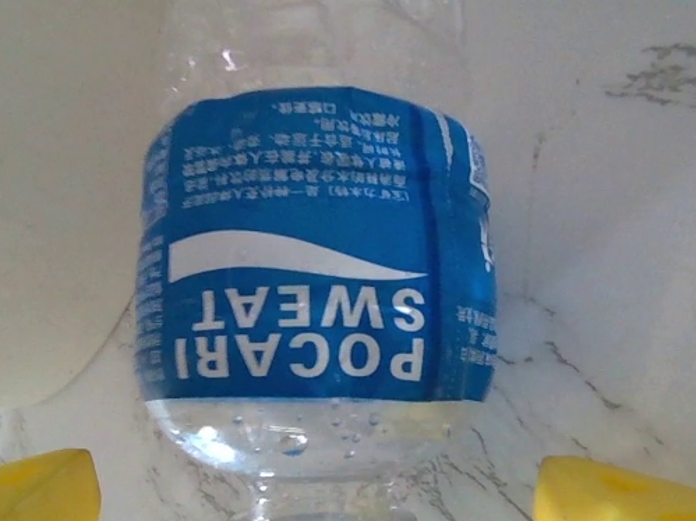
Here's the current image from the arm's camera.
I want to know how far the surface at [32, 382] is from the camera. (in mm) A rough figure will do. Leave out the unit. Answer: 198
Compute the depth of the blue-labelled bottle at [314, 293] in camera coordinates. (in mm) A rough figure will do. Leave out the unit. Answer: 72
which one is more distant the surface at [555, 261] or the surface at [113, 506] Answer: surface at [113, 506]
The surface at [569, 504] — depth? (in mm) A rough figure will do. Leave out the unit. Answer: 83
